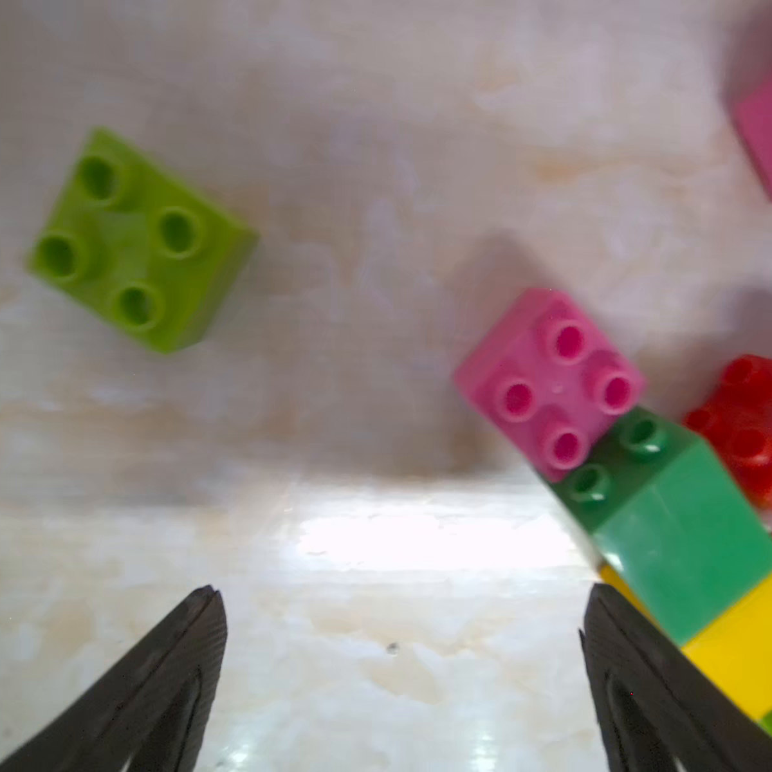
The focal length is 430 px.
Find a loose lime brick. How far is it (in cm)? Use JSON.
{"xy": [139, 240], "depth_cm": 8.5}
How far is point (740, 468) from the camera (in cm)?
10.3
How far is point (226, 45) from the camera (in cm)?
9.8
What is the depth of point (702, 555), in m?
0.098
